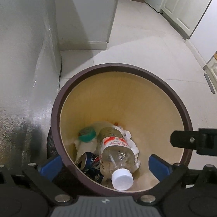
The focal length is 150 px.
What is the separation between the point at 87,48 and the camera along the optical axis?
104.8cm

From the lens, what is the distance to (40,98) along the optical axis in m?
0.429

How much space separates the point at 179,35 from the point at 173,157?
1.907 meters

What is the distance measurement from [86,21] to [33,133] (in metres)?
0.832

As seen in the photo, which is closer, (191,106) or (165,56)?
(191,106)

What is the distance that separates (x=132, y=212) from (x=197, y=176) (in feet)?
0.187

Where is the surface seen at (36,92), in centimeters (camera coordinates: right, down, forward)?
(-21.3, -5.1, 39.5)

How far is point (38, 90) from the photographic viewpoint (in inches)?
16.40

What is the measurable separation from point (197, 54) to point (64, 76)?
1409 mm

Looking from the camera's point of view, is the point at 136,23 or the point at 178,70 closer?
the point at 178,70

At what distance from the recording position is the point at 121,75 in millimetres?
293

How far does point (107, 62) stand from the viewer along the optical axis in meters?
1.014

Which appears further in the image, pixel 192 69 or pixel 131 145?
pixel 192 69

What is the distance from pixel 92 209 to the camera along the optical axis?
0.050 meters

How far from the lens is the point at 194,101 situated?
100.5 cm

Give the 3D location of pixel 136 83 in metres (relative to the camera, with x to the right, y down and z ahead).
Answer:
(0.060, -0.055, 0.308)

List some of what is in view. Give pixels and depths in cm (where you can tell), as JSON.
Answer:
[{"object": "clear plastic bottle", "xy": [115, 153]}, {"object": "blue can", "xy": [89, 160], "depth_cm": 35.4}, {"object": "teal lid", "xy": [87, 134], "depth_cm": 38.9}]

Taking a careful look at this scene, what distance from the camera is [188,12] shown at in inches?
51.73
